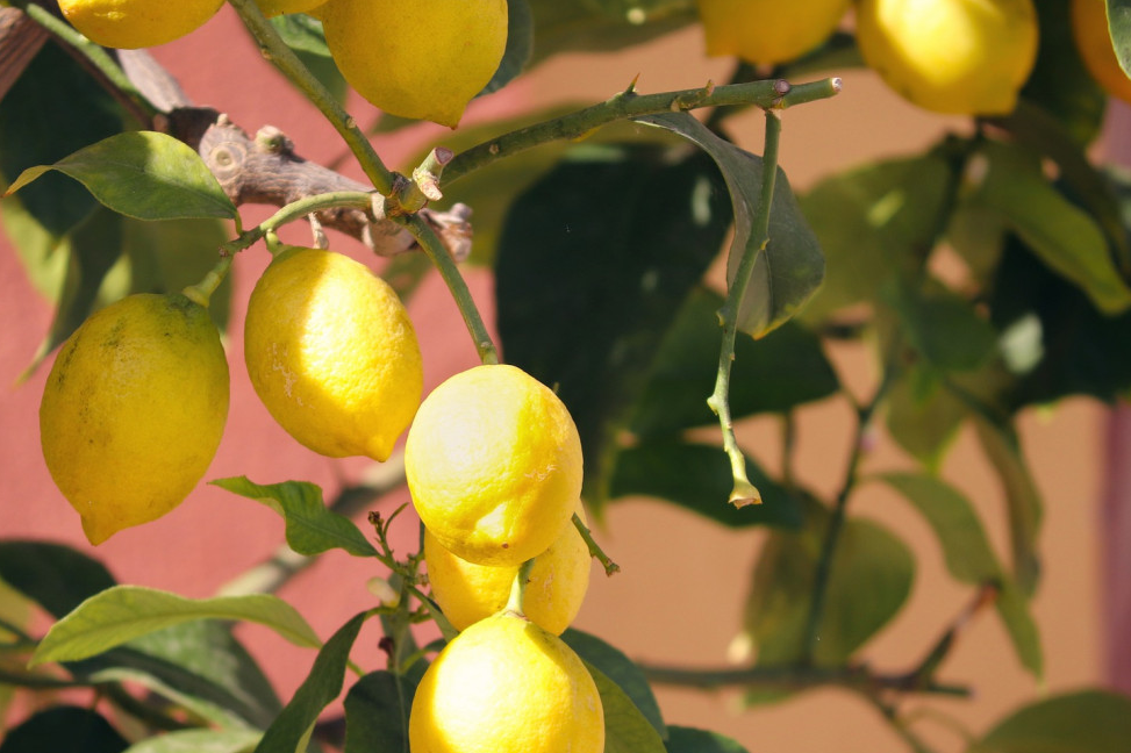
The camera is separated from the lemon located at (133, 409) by 56.4 centimetres.
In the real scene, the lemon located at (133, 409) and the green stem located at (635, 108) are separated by 18.8 centimetres, point to point.
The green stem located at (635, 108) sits 56.8 centimetres from the camera.
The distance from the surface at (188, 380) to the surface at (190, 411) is 1.0 centimetres.
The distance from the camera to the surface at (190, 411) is 57.5 centimetres.
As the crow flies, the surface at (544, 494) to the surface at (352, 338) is 8.4 centimetres.
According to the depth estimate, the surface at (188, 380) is 57.6 centimetres from the camera.
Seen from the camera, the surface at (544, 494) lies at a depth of 53.6 centimetres.
